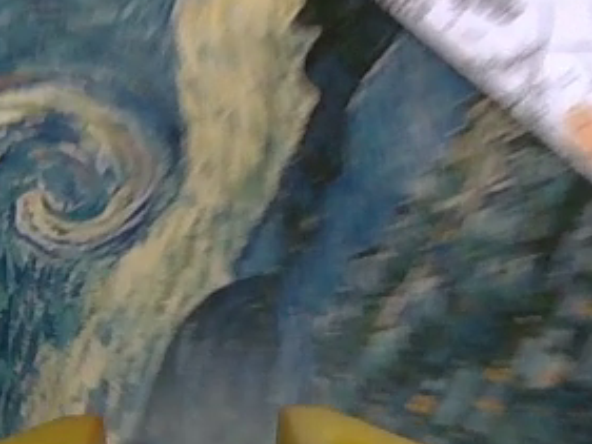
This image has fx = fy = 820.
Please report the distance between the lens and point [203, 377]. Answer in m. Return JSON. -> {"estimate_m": 0.128}
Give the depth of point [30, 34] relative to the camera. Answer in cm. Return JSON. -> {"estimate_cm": 13.5}
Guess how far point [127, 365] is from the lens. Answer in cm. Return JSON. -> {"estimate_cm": 12.4}
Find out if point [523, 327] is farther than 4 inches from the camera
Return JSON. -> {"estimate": true}
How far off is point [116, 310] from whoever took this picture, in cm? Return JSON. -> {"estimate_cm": 12.6}
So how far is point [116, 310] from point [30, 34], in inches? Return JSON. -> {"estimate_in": 2.0}
